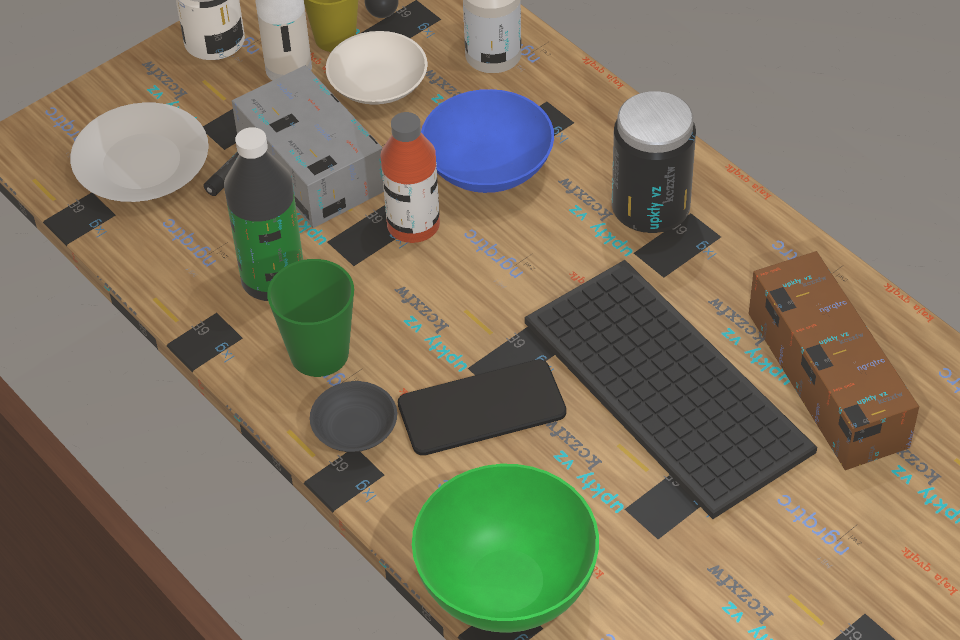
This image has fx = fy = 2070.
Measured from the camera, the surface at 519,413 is 2.0 m away.
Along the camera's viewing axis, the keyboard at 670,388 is 2.0 m out.
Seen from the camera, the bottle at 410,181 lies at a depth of 2.1 m.
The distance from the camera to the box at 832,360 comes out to 2.0 m.
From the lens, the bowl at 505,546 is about 1.9 m away.
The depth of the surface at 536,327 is 2.1 m.
